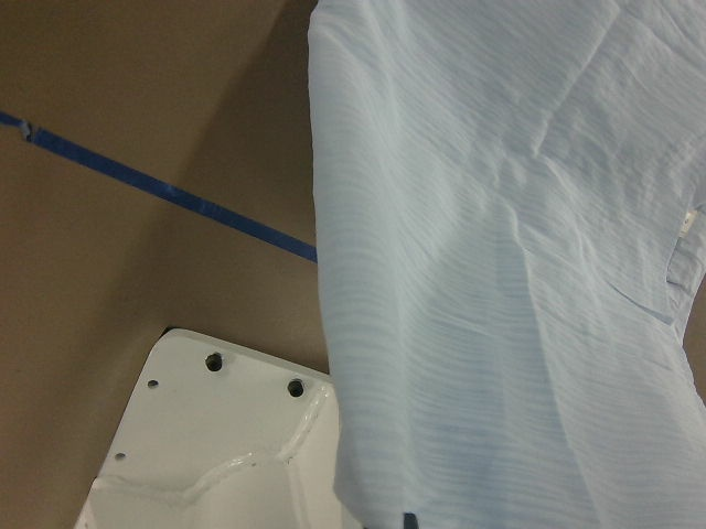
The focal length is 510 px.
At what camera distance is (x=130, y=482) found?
14.65 inches

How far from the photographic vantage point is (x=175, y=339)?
347 millimetres

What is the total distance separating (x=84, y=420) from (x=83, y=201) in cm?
15.4

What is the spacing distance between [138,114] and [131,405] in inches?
7.67

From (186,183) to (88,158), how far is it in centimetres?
5.5

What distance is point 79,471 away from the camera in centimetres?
36.2

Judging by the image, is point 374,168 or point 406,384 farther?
point 406,384

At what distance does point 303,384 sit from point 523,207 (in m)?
0.20

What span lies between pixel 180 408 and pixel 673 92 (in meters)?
0.42

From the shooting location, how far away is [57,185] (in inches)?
11.72

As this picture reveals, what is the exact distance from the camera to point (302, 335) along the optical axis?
368 mm

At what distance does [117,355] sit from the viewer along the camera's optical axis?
0.34m

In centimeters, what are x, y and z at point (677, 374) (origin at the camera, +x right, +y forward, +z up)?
(23.6, 37.3, -7.8)

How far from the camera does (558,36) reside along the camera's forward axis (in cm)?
33.6

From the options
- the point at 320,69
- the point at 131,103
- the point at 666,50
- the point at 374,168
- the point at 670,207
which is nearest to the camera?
the point at 374,168

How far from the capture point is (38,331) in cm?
32.4

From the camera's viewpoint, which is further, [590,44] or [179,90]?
[590,44]

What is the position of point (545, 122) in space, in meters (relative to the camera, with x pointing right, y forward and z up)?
(0.132, 0.352, 0.099)

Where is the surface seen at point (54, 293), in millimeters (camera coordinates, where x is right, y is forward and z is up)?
(-186, 318, -16)

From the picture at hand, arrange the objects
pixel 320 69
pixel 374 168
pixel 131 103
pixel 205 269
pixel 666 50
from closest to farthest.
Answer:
pixel 374 168 < pixel 320 69 < pixel 131 103 < pixel 205 269 < pixel 666 50

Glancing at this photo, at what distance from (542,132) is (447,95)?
7.8 centimetres

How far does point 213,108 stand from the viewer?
0.30 metres

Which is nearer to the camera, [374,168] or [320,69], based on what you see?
[374,168]
